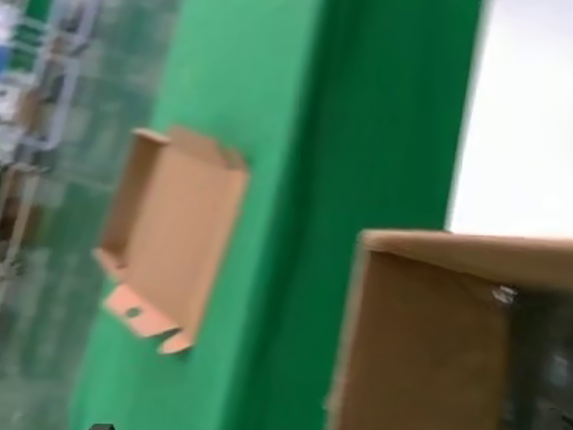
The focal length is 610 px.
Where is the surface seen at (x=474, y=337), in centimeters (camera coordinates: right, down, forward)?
(9.6, 6.2, 31.2)

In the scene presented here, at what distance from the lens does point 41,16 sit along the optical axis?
5.768 metres

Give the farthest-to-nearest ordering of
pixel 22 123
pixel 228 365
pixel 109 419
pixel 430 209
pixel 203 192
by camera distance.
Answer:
pixel 22 123
pixel 109 419
pixel 203 192
pixel 430 209
pixel 228 365

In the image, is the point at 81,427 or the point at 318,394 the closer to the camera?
the point at 318,394

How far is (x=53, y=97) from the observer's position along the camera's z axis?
5897 millimetres

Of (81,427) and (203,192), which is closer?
(203,192)

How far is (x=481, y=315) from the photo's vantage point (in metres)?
0.315

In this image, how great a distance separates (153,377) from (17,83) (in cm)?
559.1

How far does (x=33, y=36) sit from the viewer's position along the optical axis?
5751mm

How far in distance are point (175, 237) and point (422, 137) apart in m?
0.382

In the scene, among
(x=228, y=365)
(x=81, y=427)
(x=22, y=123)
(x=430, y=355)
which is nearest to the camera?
(x=430, y=355)

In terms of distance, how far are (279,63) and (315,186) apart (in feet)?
0.598

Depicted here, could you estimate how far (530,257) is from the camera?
0.740 feet

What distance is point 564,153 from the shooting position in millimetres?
381

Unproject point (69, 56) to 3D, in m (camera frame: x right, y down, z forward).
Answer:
(-2.088, -1.523, 5.869)

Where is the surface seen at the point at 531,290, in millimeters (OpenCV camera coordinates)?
(127, 39, 314)

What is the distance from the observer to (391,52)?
77.9 centimetres

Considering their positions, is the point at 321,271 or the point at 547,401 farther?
the point at 321,271

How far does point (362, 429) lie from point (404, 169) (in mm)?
542

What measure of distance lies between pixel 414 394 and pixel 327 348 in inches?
17.74

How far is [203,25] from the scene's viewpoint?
3.575ft

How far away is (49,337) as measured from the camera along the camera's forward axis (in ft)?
14.970

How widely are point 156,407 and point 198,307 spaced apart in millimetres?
159
